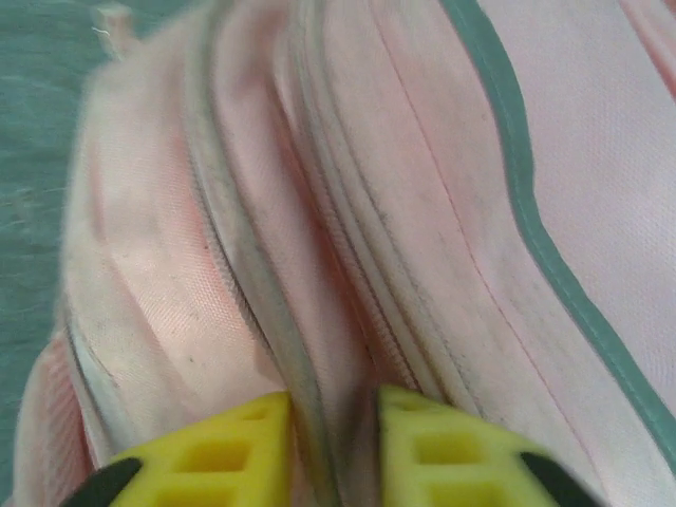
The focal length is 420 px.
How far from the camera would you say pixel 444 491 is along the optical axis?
57 mm

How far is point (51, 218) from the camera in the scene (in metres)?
0.19

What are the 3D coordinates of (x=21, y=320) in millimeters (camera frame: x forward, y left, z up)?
(180, 136, -29)

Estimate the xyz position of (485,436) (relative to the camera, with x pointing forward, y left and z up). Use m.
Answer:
(0.068, -0.025, -0.030)

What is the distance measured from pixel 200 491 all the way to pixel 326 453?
0.090 ft

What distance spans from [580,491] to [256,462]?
0.04 metres

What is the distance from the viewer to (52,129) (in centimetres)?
20.5

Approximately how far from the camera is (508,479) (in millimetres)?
57

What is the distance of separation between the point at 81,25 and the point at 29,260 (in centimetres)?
13.3

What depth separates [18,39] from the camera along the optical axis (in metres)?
0.21

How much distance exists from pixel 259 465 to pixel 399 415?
27 millimetres

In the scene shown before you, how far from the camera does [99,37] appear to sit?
0.23 meters

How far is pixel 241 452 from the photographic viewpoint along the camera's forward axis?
0.224ft

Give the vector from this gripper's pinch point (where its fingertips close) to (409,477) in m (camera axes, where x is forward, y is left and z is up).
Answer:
(-0.036, -0.009, 0.004)

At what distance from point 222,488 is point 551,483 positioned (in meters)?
0.04

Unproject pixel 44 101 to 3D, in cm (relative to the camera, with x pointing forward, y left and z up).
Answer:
(20.7, 14.5, 7.7)

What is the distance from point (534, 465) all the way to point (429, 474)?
1.6 centimetres

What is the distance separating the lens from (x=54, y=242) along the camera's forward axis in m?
0.19

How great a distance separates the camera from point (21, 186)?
193 millimetres

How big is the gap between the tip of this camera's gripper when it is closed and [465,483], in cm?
4.0
